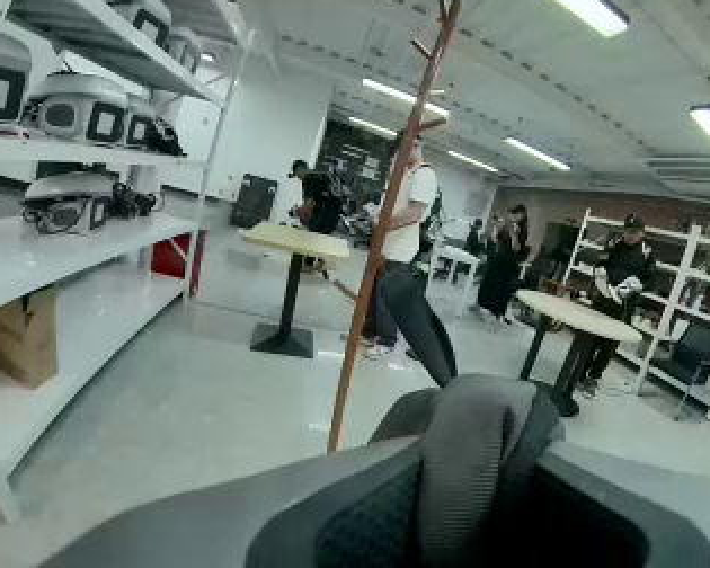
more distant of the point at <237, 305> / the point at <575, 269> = The point at <575, 269>.
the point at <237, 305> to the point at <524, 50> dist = 3.27m.
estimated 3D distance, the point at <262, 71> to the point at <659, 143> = 5.65m.
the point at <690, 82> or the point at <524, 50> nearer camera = The point at <690, 82>.
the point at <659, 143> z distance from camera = 2.64m.
